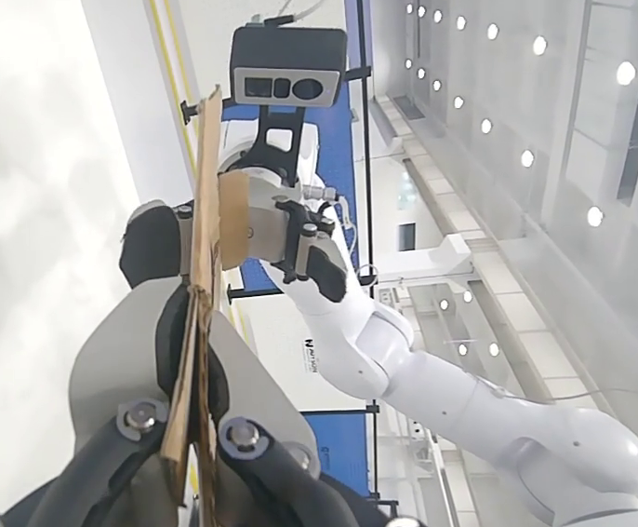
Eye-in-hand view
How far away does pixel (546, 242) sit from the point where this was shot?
Around 587.0 centimetres
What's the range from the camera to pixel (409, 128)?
Around 761.0 centimetres
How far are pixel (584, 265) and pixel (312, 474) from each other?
Around 600.9 centimetres
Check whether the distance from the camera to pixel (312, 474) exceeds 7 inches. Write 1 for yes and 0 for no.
0
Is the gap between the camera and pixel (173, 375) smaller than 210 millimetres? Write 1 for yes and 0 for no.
1
